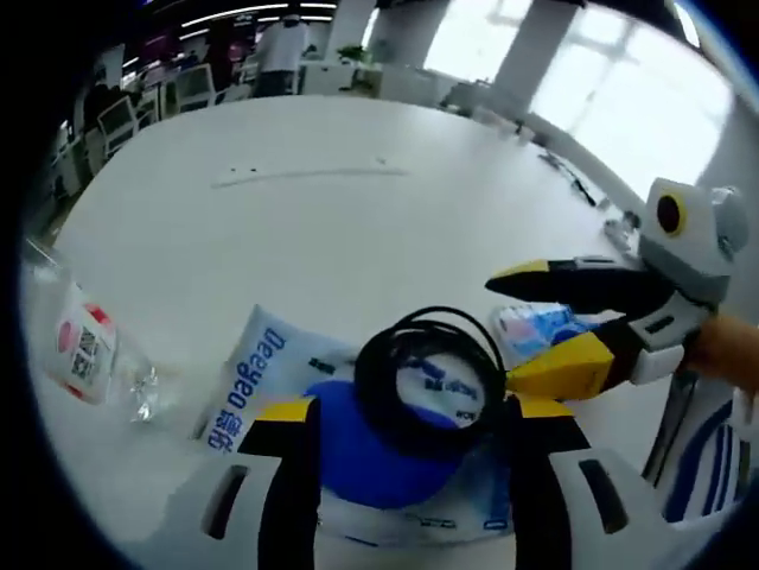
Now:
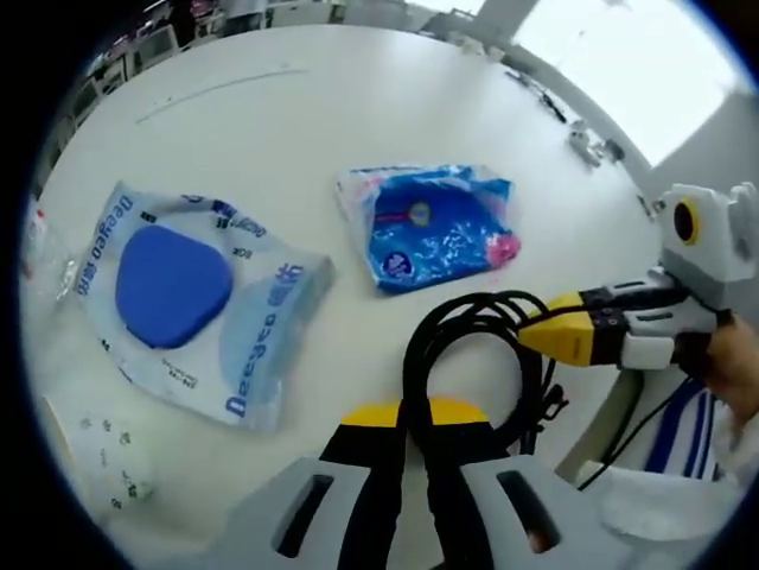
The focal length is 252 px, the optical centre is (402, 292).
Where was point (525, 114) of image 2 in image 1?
[573, 214]
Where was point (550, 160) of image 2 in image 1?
hidden
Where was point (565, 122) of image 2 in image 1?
[594, 205]
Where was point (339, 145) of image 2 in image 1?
[489, 293]
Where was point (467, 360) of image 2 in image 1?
hidden
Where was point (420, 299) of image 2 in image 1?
hidden
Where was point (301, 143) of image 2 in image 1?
[460, 288]
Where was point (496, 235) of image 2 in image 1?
hidden
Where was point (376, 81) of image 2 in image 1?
[475, 197]
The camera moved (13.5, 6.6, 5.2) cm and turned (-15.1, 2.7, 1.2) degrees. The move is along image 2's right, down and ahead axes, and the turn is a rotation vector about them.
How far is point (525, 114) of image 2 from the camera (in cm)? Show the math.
Same point in image 1: (573, 214)
Lens distortion: too large to triangulate
Depth ≈ 43.0 cm
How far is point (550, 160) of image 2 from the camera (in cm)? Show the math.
Same point in image 1: hidden, so can't triangulate
Depth ≈ 34.5 cm
